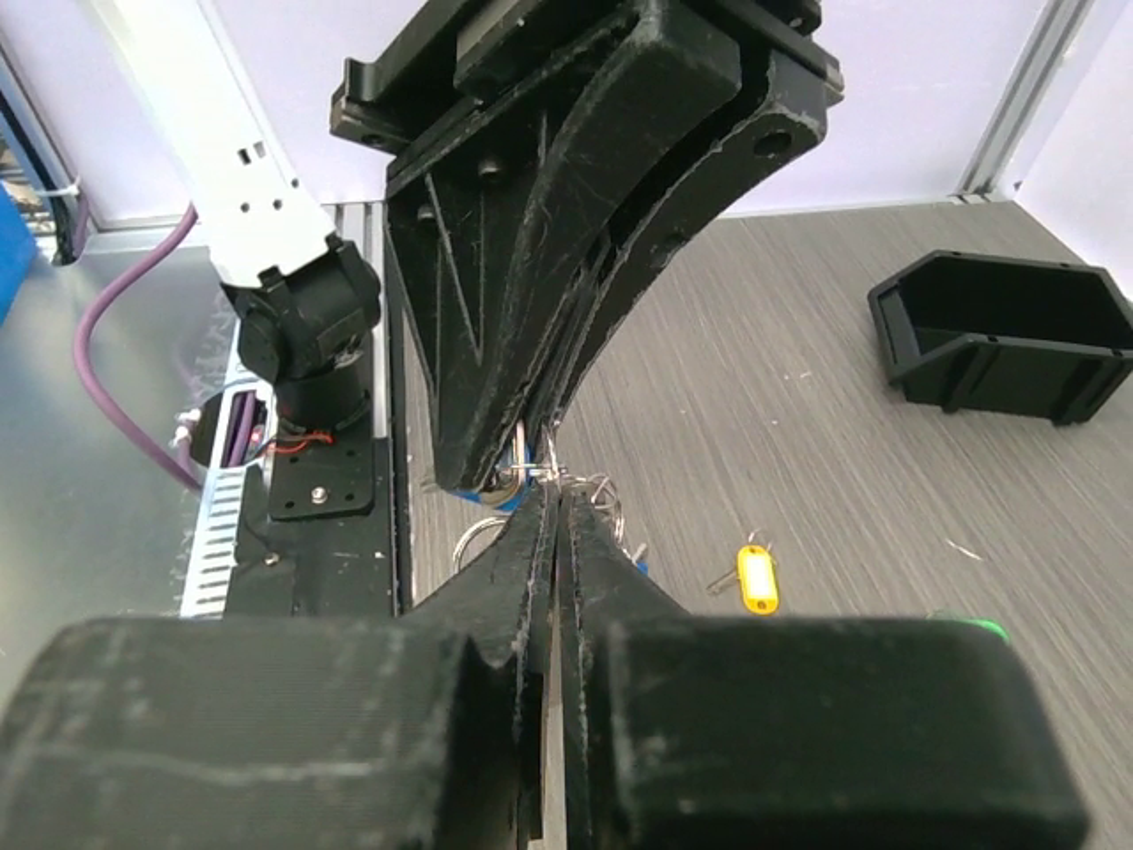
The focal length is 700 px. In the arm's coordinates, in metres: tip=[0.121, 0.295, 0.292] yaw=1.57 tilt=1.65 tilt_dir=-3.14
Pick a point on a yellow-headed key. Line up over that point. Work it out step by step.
Yellow-headed key: at (756, 579)
Where the gripper would land: (556, 507)
Offset right in the picture ≈ 0.132 m
Offset up in the picture ≈ 0.151 m, ignoring height (the point only appears below the landing spot because of the viewpoint)
Picture right, in the arm's axes = (cos(yaw), sin(yaw)) = (cos(1.57), sin(1.57)) = (0.001, 1.000)
Picture up, in the arm's axes = (-sin(yaw), cos(yaw)) = (-1.000, 0.001)
Move = offset right × picture right + offset up × picture up = 0.132 × (0.001, 1.000) + 0.151 × (-1.000, 0.001) = (-0.151, 0.132) m
New position = tip + move = (0.121, 0.295) + (-0.151, 0.132) = (-0.030, 0.427) m
Distance to move = √((-0.151)² + 0.132²) = 0.201 m
Lined up before moving (within 0.02 m)? 0.201 ≥ 0.02, so no
